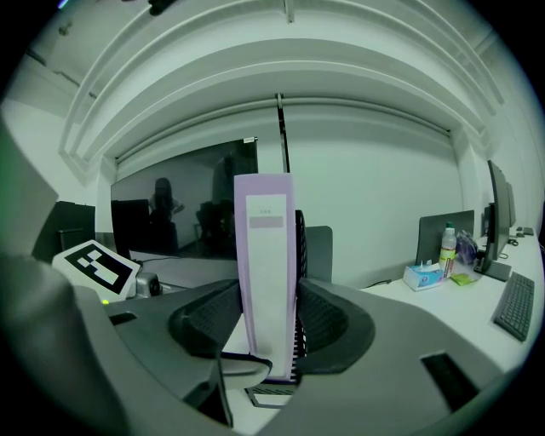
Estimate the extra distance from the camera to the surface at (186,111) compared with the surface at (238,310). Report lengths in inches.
About 22.0 inches.
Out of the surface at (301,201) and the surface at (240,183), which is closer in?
The surface at (240,183).
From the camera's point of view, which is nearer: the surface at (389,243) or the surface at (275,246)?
The surface at (275,246).
